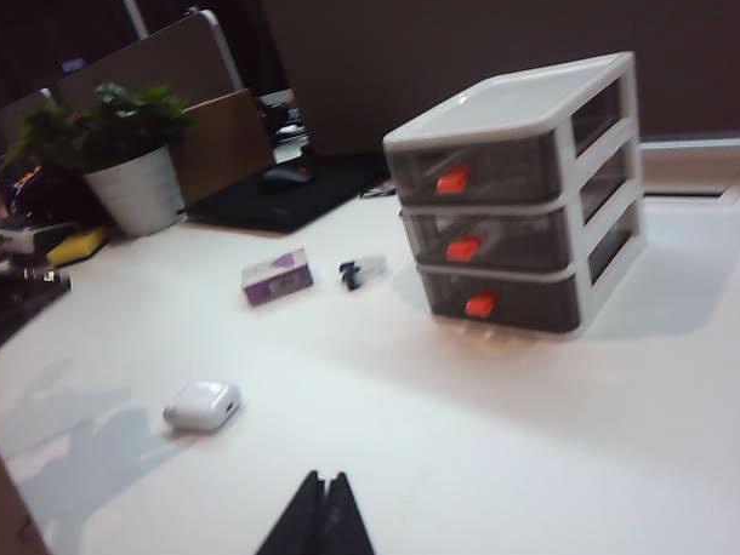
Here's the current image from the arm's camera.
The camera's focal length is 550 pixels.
Answer this for the image: pixel x=319, y=518 closer to the camera than pixel x=704, y=19?
1: Yes
2: No
1
Pixel x=155, y=480 and pixel x=168, y=99: distance?
1: 17.7 in
2: 110.3 in
3: 60.0 in
4: 32.6 in
4
Kindly provide the distance between pixel x=319, y=518 and pixel x=632, y=177.
1: 61.4 in
2: 31.9 in
3: 118.0 in
4: 16.6 in
4
Tell me the distance from the camera to pixel x=30, y=56.
1: 57.1 in
2: 108.9 in
2
Depth estimate for pixel x=632, y=177, please.
1: 3.8 in
2: 10.4 in
3: 6.3 in
4: 17.1 in
4
